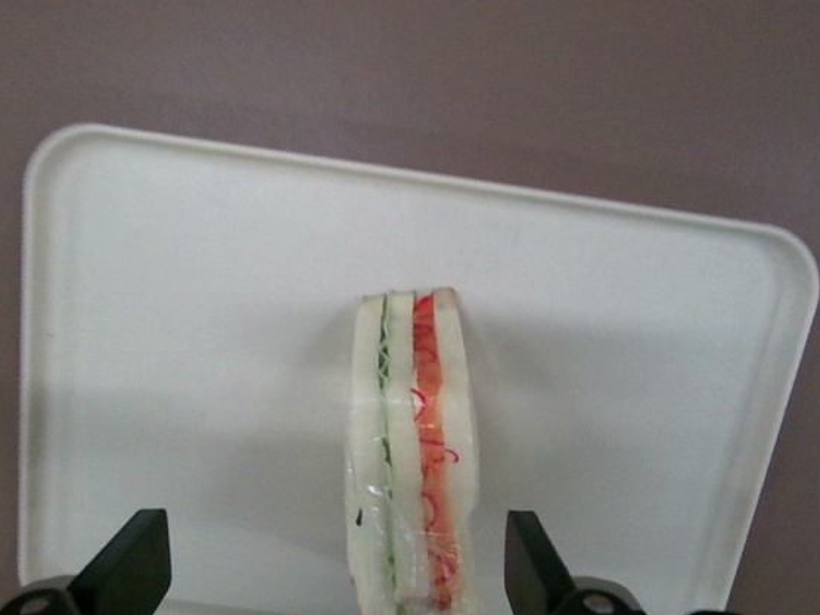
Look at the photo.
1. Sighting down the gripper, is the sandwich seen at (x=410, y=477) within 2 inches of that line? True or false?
True
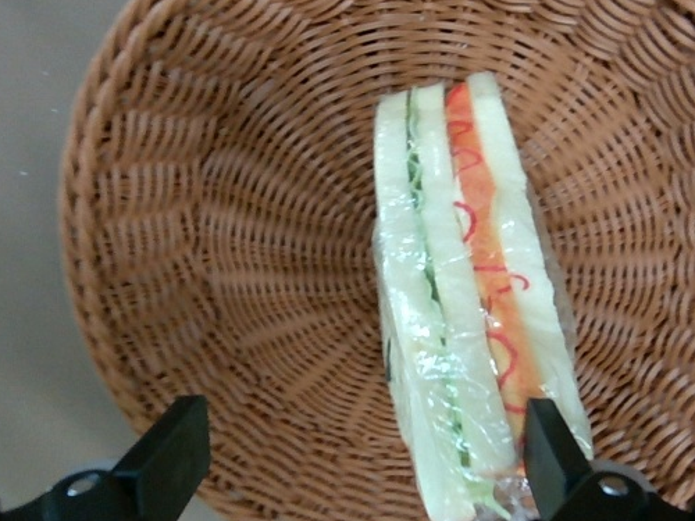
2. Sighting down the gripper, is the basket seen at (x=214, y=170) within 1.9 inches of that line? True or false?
False
